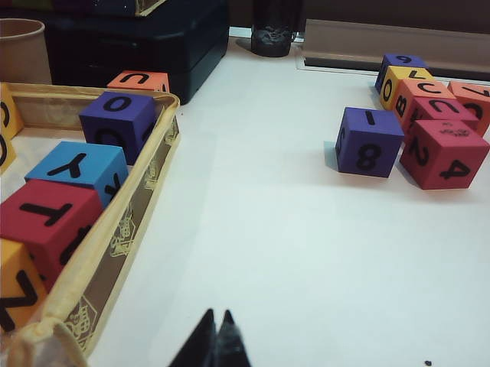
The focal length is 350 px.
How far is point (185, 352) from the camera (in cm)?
7.9
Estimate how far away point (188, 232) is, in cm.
27.8
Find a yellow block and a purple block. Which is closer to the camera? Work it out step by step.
Yellow block: pixel (395, 73), depth ≈ 45.7 cm
Purple block: pixel (370, 139), depth ≈ 33.1 cm
Depths: 33.1 < 45.7
Answer: purple block
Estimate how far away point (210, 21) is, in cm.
49.3
